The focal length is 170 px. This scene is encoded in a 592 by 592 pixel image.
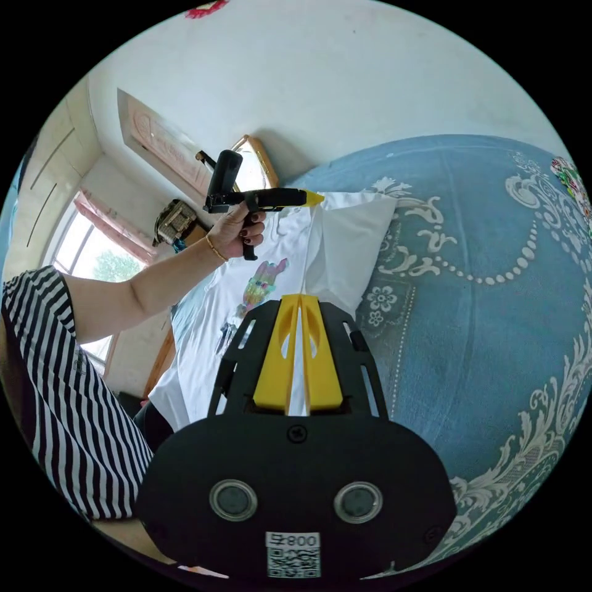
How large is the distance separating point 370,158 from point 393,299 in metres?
0.50

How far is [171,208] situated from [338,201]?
8.086 feet

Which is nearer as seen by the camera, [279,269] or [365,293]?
[365,293]

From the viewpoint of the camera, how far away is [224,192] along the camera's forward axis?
23.2 cm

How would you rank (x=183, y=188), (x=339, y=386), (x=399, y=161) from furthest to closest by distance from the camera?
(x=183, y=188)
(x=399, y=161)
(x=339, y=386)

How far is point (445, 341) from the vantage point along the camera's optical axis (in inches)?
5.09

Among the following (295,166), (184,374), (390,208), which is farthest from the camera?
(295,166)

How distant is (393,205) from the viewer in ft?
0.84

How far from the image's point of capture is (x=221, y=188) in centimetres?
22.5

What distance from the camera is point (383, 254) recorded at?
9.07 inches

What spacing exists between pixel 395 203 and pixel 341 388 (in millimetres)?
328

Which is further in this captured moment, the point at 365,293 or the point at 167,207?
the point at 167,207

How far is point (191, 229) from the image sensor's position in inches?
78.96

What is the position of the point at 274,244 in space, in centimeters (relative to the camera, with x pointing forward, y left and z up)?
(46.7, 6.6, 15.9)

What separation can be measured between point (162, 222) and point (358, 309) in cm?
254.8

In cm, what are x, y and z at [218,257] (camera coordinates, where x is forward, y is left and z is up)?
(28.6, 14.3, 7.9)

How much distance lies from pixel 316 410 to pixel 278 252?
1.338ft

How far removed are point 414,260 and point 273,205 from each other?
0.21 metres

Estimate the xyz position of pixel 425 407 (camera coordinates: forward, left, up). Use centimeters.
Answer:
(11.3, -11.6, -9.6)

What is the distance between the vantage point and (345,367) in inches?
2.80

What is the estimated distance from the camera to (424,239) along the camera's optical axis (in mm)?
194

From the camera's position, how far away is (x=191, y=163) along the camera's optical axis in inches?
44.13

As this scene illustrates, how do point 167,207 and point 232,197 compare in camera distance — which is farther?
point 167,207
